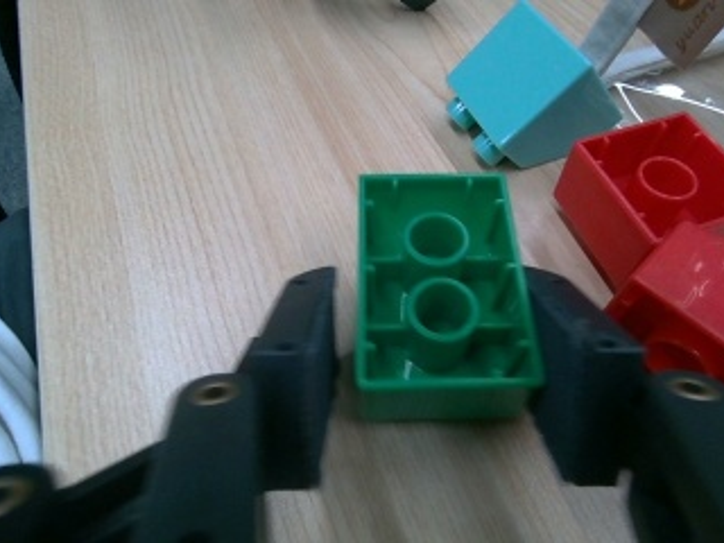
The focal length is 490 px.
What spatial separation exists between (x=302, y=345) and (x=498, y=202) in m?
0.046

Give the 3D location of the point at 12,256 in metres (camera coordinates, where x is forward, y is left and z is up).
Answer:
(0.222, 0.153, 0.006)

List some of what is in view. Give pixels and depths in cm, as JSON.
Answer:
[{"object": "teal brick", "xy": [528, 87], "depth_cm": 12.2}, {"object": "green two-stud brick", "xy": [442, 302], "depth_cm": 8.5}]

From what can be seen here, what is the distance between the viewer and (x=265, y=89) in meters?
0.159

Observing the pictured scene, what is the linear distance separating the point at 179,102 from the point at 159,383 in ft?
0.304

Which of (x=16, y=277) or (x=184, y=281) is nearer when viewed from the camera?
(x=184, y=281)

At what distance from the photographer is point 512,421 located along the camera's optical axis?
0.331ft

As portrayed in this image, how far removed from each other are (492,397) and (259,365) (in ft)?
0.121

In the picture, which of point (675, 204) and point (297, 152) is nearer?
point (675, 204)

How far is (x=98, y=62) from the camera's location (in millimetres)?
170

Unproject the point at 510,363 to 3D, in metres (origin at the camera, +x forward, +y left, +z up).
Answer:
(0.081, -0.025, -0.015)

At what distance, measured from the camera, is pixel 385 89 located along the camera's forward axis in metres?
0.158

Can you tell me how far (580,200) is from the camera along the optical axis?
0.116m

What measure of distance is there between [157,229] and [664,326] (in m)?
0.119

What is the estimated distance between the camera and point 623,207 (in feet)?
0.333

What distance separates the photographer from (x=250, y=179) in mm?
140

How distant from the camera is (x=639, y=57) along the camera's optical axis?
5.96 inches

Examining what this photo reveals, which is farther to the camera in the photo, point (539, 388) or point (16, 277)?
point (16, 277)
